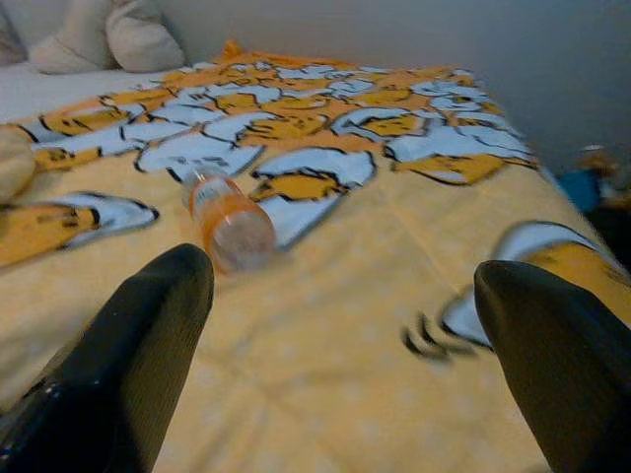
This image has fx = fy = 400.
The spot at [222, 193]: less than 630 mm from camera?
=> Yes
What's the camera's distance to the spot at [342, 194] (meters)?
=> Approximately 0.424 m.
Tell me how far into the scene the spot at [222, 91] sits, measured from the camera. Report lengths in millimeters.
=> 933 mm.
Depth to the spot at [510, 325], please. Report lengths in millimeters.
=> The camera is 89 mm from the spot at [510, 325].
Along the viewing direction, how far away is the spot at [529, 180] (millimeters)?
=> The depth is 455 mm.
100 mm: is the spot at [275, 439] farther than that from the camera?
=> Yes
